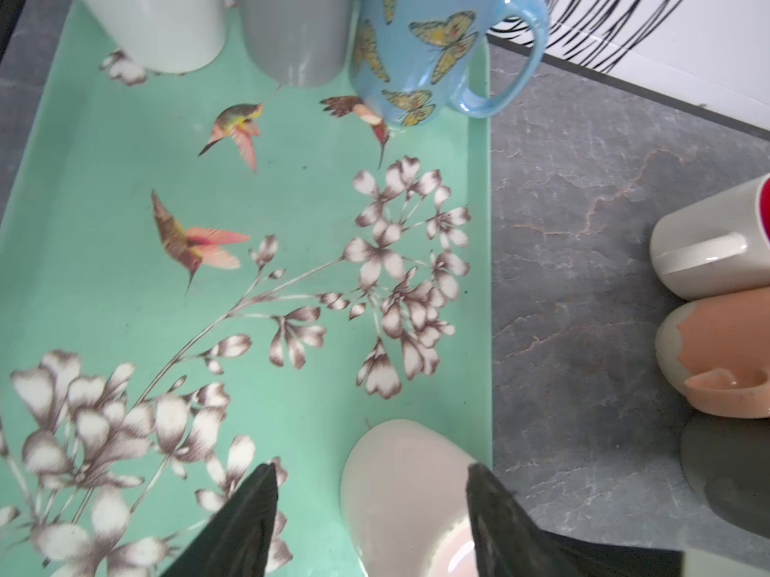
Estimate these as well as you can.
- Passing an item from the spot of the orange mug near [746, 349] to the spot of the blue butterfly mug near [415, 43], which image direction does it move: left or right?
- Left.
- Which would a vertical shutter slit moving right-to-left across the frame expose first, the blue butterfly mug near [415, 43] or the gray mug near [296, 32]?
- The blue butterfly mug.
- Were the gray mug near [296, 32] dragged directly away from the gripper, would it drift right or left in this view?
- Left.
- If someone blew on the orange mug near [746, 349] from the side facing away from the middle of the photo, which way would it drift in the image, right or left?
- Left.
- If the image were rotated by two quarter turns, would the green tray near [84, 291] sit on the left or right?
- Right.
